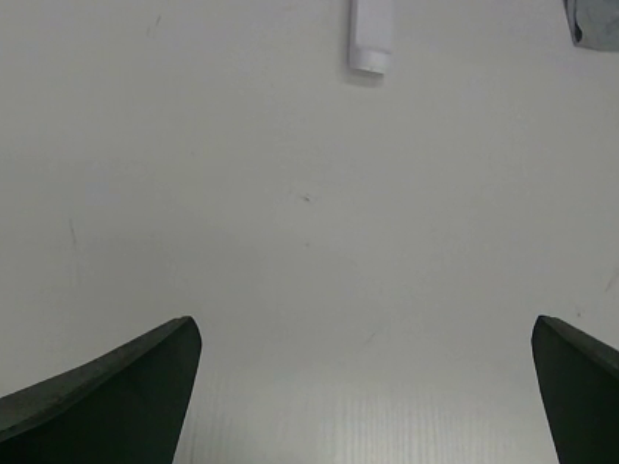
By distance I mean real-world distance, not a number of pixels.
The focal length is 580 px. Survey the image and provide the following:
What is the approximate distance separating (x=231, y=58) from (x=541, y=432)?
1.138 ft

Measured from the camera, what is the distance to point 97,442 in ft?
0.32

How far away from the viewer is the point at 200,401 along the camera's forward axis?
35.1 cm

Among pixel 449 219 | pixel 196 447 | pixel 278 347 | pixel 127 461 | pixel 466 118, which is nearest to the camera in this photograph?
pixel 127 461

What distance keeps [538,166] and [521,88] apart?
7.2 centimetres

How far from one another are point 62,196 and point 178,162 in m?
0.08

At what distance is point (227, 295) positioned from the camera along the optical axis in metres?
0.38

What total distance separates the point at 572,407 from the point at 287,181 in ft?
1.03

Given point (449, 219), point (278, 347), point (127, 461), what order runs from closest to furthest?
point (127, 461)
point (278, 347)
point (449, 219)

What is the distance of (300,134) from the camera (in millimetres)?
427

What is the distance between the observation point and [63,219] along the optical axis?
38.4 centimetres

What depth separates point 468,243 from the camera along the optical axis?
409 millimetres

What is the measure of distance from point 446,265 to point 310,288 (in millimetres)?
98

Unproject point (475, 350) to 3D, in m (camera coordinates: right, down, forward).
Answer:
(0.113, 0.080, 0.380)

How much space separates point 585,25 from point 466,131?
16.7cm

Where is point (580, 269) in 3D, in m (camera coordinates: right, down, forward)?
(0.202, 0.028, 0.411)

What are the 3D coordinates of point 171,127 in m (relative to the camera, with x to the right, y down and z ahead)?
(-0.095, -0.073, 0.417)

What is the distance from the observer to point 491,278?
0.40 metres

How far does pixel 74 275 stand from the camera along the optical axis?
1.220 ft

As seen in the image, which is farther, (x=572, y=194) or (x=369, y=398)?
(x=572, y=194)

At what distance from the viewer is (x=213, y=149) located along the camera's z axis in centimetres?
41.5

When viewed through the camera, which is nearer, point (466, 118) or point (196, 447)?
point (196, 447)

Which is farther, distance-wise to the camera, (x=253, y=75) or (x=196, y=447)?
(x=253, y=75)
